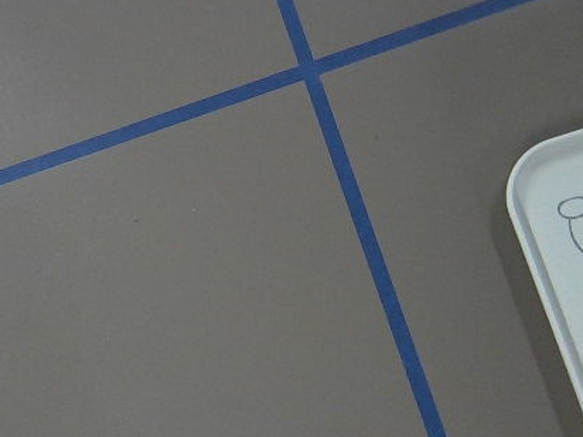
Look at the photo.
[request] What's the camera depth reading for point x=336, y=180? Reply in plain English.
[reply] Maybe 407 mm.
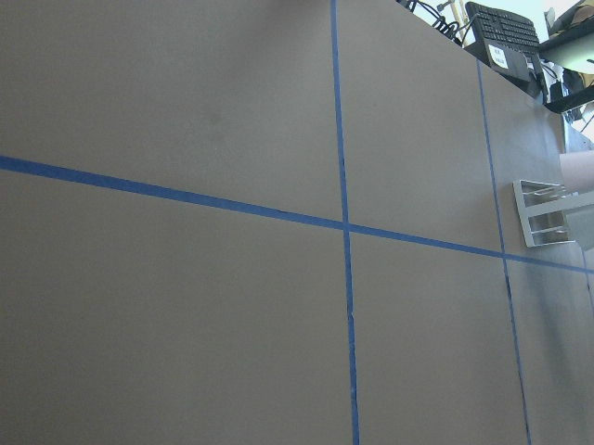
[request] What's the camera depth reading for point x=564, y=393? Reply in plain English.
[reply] Maybe 805 mm.
